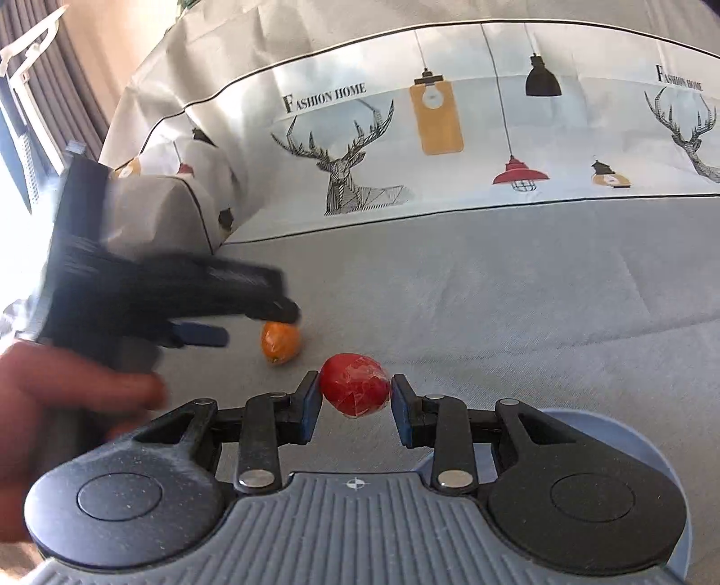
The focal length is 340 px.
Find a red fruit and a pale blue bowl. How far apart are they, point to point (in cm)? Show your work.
Red fruit: at (356, 389), depth ≈ 13.3 cm
Pale blue bowl: at (630, 432), depth ≈ 13.7 cm
Offset in the image plane ≈ 16.6 cm
Depth offset = 13.7 − 13.3 = 0.4 cm
Straight-line distance = √(offset in the image plane² + depth offset²) = √(16.6² + 0.4²) = 16.6 cm
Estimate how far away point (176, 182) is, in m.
0.35
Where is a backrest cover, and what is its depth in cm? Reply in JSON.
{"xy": [450, 135], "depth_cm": 42.0}
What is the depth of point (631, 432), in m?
0.14
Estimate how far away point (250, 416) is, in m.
0.09
